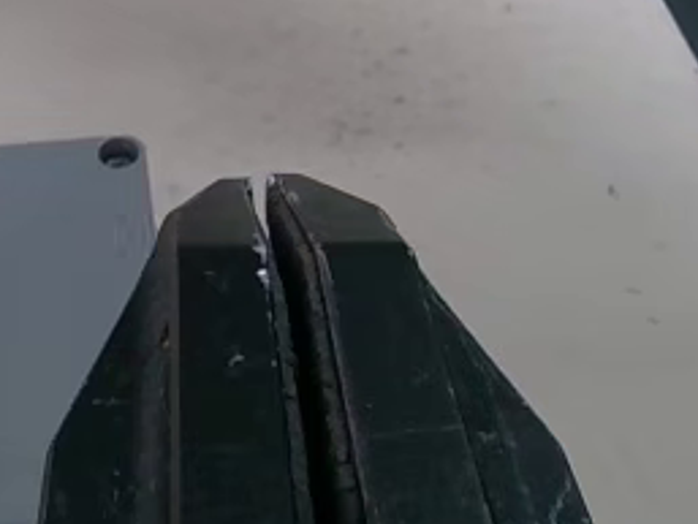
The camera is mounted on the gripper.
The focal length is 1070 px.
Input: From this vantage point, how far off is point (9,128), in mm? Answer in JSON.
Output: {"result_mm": 267}
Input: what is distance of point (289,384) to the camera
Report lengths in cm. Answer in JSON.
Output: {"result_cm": 6.9}
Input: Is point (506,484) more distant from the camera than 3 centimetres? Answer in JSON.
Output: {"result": true}
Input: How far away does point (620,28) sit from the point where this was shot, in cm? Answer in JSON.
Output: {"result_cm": 32.4}
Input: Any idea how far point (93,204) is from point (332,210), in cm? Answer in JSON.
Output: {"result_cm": 10.7}
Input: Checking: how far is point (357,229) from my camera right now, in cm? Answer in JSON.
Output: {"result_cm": 8.0}
